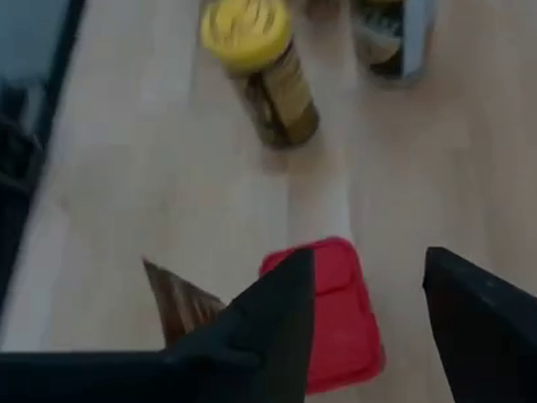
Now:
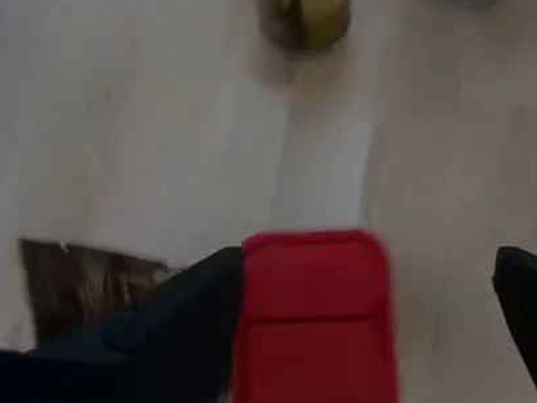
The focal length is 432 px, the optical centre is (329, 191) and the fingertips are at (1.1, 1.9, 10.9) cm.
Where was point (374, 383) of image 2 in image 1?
[359, 329]
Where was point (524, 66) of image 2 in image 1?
[448, 121]
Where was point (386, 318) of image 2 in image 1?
[359, 286]
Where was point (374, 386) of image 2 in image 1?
[359, 330]
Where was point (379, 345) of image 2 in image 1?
[358, 304]
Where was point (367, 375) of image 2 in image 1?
[354, 324]
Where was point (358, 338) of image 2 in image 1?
[345, 302]
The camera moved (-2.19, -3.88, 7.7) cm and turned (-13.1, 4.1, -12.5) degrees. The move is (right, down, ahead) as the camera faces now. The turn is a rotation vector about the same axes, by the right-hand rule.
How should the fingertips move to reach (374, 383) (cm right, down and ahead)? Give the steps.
Same point in image 1: (359, 329)
Lens distortion: small
Without the rotation = (359, 329) rotated by (13.1, -4.1, 12.5) degrees = (309, 226)
Disparity in y = 226 − 383 = -157 px
Pixels from centre = 226 − 191 = 35 px
Depth = (focal length × move down − pixels from centre × move ahead) ÷ disparity = (432 × (-3.88) − 35 × 7.7) ÷ (-157) = (-1676.16 − 269.5) ÷ (-157) = -1945.66 ÷ (-157) = 12.4 cm
Right of the camera = (x − centre x) × depth ÷ focal length = (374 − 329) × 12.4 ÷ 432 = 1.3 cm
Down from the camera = (y − centre y) × depth ÷ focal length = (383 − 191) × 12.4 ÷ 432 = 5.5 cm
Offset = (right, down, depth) − fingertips = (1.3, 5.5, 12.4) − (1.1, 1.9, 10.9) = (0.2, 3.6, 1.5) cm
Would closing now pinch that exact spot? no
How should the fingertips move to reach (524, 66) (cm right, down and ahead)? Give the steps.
Same point in image 1: (448, 121)
Lens distortion: small
Without the rotation = (448, 121) rotated by (13.1, -4.1, 12.5) degrees = (445, 43)
Disparity in x = 445 − 524 = -79 px
Pixels from centre = 445 − 329 = 116 px
Depth = (focal length × move right − pixels from centre × move ahead) ÷ disparity = (432 × (-2.19) − 116 × 7.7) ÷ (-79) = (-946.08 − 893.2) ÷ (-79) = -1839.28 ÷ (-79) = 23.3 cm
Right of the camera = (x − centre x) × depth ÷ focal length = (524 − 329) × 23.3 ÷ 432 = 10.5 cm
Down from the camera = (y − centre y) × depth ÷ focal length = (66 − 191) × 23.3 ÷ 432 = -6.7 cm
Offset = (right, down, depth) − fingertips = (10.5, -6.7, 23.3) − (1.1, 1.9, 10.9) = (9.4, -8.6, 12.4) cm
Would closing now pinch that exact spot? no
